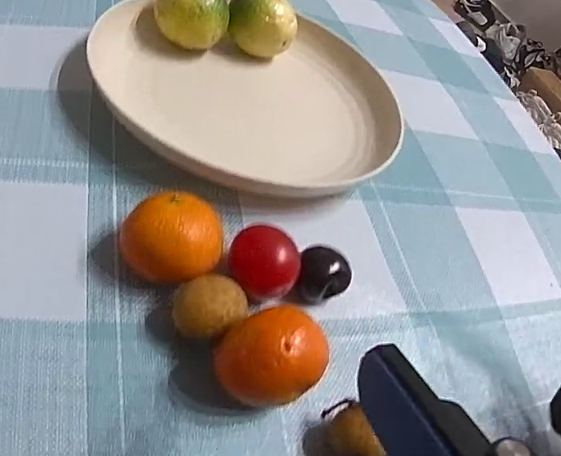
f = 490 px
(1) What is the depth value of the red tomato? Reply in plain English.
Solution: The depth is 18.9 cm.
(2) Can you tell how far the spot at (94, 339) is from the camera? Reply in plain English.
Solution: That's 16.8 cm.
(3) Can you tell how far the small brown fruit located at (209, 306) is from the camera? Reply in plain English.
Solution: 16.8 cm.
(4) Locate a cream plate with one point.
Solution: (247, 118)
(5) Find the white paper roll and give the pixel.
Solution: There isn't a white paper roll in this view.
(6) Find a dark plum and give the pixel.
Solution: (325, 274)
